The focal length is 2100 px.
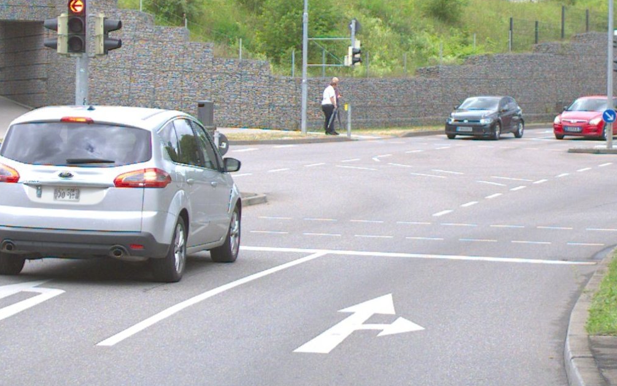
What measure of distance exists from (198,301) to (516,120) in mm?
52424

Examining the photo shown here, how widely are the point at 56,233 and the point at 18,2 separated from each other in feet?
181

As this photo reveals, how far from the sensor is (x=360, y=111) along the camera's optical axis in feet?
225

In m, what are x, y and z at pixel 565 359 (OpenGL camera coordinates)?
(1.78, -1.14, -14.64)

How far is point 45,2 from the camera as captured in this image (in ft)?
242

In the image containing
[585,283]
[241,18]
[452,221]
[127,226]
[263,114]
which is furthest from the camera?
[241,18]

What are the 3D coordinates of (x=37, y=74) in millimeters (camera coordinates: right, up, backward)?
(-9853, 4295, -76384)

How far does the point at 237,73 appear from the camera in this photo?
231 ft

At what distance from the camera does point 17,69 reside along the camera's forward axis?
78.2 m

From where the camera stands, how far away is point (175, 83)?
232ft

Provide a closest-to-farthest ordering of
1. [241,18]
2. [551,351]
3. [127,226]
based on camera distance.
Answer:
1. [551,351]
2. [127,226]
3. [241,18]

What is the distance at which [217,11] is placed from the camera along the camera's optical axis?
73.4 meters

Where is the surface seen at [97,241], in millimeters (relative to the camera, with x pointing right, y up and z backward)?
(-1923, -444, -19127)

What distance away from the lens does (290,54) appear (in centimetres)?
7429

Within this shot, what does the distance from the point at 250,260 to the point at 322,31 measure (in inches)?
2046

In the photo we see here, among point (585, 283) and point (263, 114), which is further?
point (263, 114)

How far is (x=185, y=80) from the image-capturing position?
7049 cm

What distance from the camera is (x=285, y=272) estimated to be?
21.8 m

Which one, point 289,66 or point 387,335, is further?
point 289,66

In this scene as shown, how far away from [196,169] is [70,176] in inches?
50.9

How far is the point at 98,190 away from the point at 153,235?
0.64 m

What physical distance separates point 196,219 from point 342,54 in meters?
54.7
